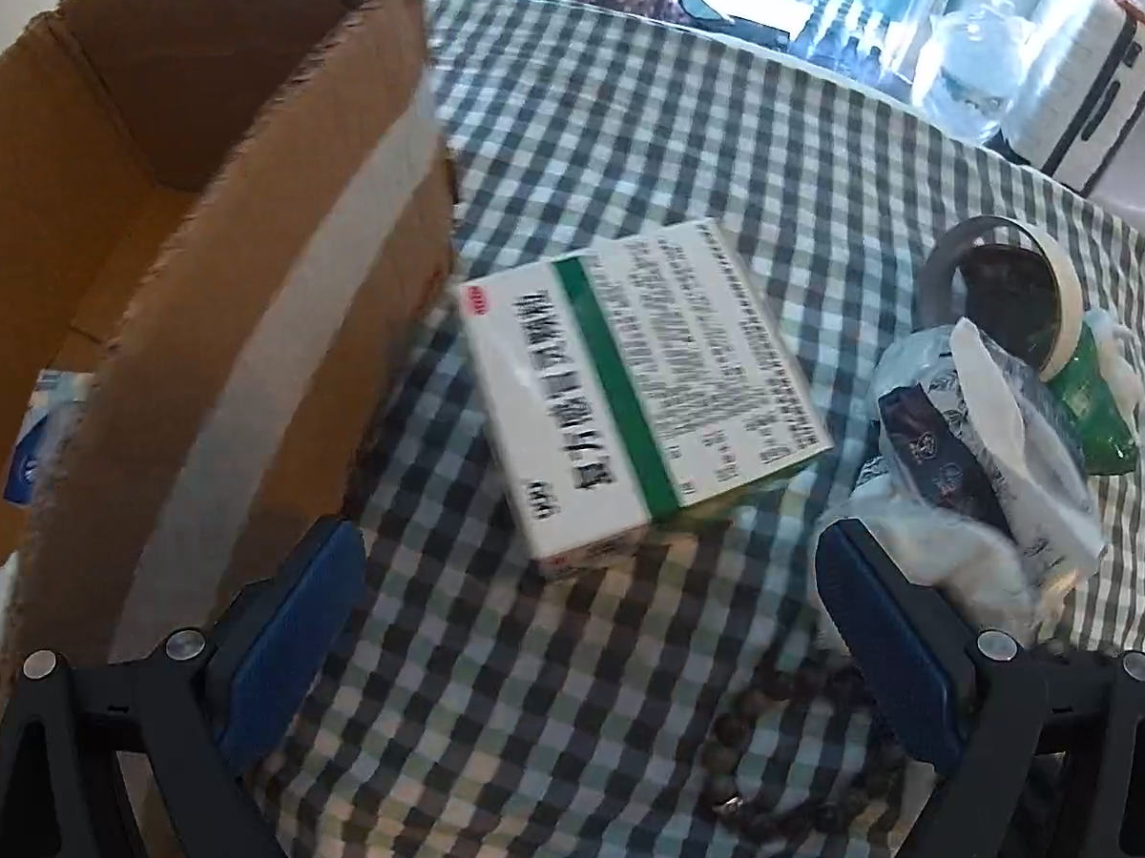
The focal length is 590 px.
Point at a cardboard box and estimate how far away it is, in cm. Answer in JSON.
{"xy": [135, 241], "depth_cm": 25.1}
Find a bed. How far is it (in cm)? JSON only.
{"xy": [708, 117], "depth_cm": 30.5}
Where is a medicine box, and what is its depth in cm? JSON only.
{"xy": [641, 375], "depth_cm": 13.8}
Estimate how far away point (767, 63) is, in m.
0.32
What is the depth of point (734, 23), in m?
1.46
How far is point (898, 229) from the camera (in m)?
0.28
